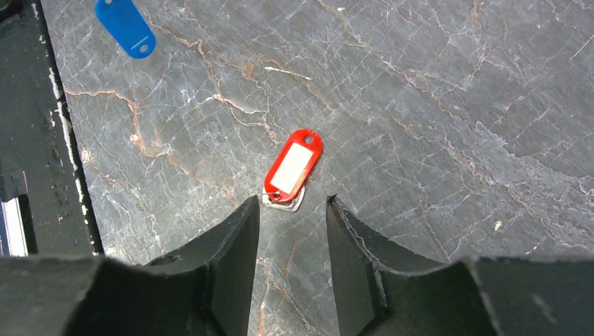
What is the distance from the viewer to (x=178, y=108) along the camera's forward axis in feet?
0.691

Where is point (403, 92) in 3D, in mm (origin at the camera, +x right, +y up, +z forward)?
(68, 48, 189)

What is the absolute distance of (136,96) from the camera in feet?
0.716

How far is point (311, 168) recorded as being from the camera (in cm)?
18.1

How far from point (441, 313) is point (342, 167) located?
14.7cm

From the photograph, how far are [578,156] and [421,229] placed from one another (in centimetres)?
9.5

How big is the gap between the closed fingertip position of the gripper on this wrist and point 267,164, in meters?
0.049

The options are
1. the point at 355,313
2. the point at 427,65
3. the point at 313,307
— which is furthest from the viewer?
the point at 427,65

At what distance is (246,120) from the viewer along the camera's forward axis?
0.201 meters

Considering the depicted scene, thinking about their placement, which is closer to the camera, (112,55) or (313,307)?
(313,307)

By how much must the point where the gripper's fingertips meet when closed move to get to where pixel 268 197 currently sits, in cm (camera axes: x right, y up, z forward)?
(-1.5, 0.0, 3.6)

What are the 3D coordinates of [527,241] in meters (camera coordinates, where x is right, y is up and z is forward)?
(0.124, -0.039, 0.160)

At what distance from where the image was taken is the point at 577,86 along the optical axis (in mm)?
174

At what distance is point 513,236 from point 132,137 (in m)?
0.244

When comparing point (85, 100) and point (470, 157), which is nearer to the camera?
point (470, 157)

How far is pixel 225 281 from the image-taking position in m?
0.075

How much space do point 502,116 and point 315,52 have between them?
0.399 ft

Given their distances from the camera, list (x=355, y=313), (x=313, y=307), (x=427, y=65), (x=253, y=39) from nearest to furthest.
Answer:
(x=355, y=313), (x=313, y=307), (x=427, y=65), (x=253, y=39)

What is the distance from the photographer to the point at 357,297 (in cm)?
7.3

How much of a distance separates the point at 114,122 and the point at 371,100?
180 mm

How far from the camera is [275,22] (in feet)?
0.704

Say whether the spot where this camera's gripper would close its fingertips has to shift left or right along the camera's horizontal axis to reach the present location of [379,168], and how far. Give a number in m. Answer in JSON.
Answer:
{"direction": "right", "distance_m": 0.052}

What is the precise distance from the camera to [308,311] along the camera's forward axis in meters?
0.169

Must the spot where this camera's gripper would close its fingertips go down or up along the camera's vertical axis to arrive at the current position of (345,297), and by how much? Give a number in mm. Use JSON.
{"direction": "down", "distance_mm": 22}

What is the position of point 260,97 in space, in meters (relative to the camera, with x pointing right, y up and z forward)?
(-0.024, 0.048, 0.203)

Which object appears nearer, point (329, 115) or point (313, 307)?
point (313, 307)

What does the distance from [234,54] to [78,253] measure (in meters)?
0.170
